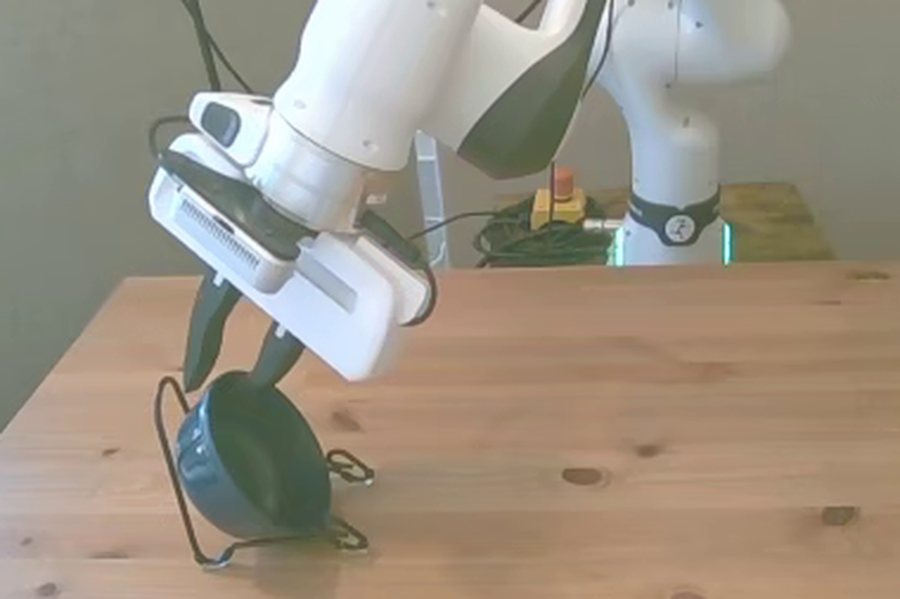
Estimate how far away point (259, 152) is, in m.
0.546
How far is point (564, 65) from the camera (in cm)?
60.8
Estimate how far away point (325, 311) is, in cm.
57.7
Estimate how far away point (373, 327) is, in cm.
56.4
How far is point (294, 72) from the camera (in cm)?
53.6
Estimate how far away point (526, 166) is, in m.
0.624
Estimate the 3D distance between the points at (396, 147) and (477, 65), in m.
0.085
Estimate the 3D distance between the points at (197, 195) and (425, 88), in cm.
17.8
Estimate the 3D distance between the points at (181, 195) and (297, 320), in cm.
11.7
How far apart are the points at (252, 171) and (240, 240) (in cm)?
5.9
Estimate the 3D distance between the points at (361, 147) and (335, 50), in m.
0.055
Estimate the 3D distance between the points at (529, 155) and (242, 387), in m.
0.247
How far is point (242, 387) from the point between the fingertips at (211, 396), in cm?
4.2
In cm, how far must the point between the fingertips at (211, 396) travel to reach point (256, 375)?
5.7
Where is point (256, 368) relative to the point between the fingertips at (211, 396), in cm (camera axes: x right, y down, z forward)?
4.2, -2.1, -3.6
